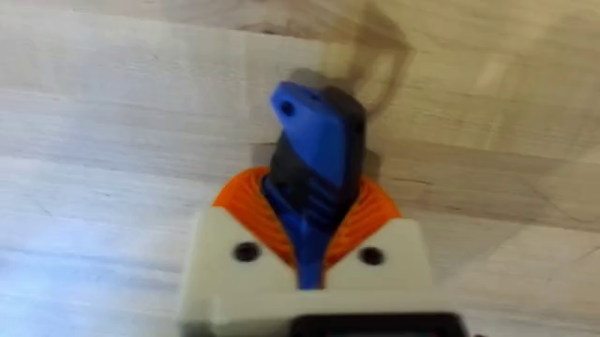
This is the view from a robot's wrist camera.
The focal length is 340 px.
> Checking: how far is the point at (155,127) from my camera right now?
Approx. 199 millimetres.
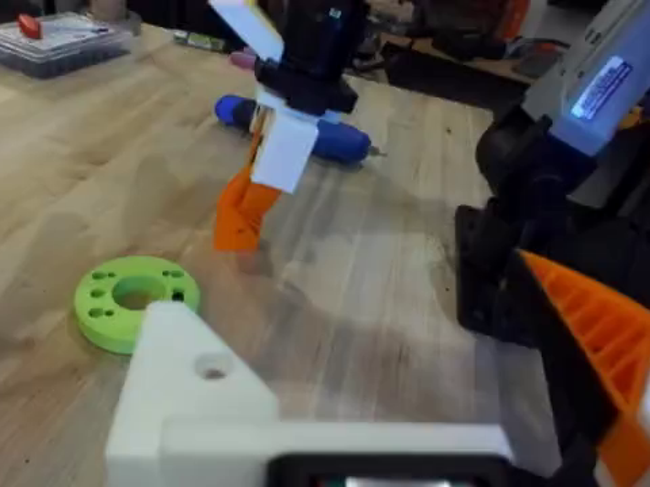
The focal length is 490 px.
> Checking: how far is the point at (496,277) from my camera right now?
Approx. 472 millimetres.
